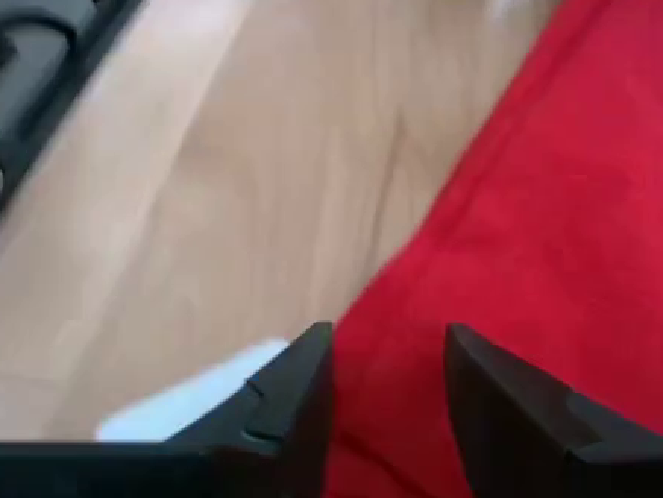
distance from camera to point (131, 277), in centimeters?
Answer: The depth is 13.7 cm.
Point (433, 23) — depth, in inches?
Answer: 7.6 in or so.
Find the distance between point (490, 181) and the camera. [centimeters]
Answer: The camera is 14.7 cm from point (490, 181).
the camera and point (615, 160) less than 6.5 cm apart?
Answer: No.
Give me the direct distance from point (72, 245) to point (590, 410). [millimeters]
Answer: 137 mm or so.
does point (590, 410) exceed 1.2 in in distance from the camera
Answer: Yes.
